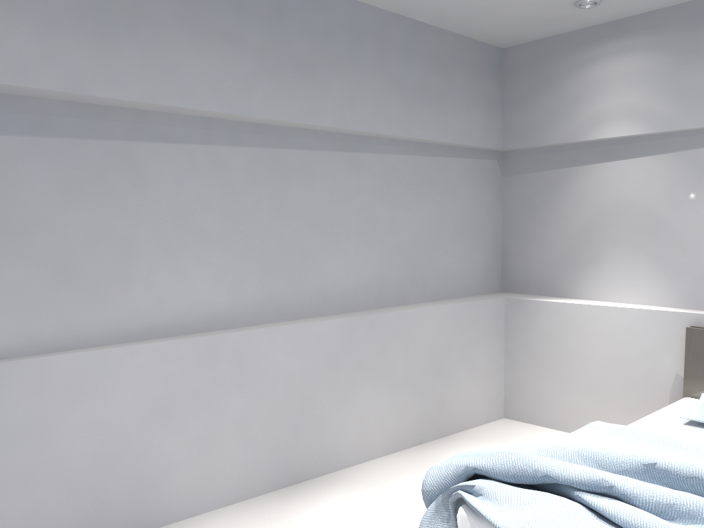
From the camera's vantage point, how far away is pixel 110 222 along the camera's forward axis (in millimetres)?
2807

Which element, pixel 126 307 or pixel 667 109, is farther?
pixel 667 109

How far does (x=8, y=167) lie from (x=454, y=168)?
113 inches

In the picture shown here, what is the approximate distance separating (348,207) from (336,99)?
2.14 feet

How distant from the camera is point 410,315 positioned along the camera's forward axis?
3890mm

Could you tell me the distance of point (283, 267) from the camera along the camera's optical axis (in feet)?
11.3

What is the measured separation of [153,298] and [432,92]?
226 cm

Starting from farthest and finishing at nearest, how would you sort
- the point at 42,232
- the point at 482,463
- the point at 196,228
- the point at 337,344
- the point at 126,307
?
the point at 337,344
the point at 196,228
the point at 126,307
the point at 42,232
the point at 482,463

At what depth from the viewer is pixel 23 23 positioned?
2379 mm

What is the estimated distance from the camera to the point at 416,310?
3.92 m

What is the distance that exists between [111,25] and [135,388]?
1.61m

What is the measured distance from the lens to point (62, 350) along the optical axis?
2.69 meters

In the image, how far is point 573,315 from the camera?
413 cm

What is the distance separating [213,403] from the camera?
3.08m

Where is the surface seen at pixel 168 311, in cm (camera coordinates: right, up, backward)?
(-90, -24, -301)

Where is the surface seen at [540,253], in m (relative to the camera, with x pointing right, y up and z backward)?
(1.41, 0.08, -4.54)

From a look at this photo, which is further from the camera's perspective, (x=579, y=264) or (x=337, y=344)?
(x=579, y=264)

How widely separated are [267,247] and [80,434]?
4.29ft

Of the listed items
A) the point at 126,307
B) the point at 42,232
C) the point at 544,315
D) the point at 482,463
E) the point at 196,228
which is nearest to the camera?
the point at 482,463

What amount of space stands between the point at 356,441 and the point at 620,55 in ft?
9.74

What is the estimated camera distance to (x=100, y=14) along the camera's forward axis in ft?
8.45

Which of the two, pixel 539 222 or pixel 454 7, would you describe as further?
pixel 539 222

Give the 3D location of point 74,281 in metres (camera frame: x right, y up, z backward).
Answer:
(-1.24, -0.08, -2.72)
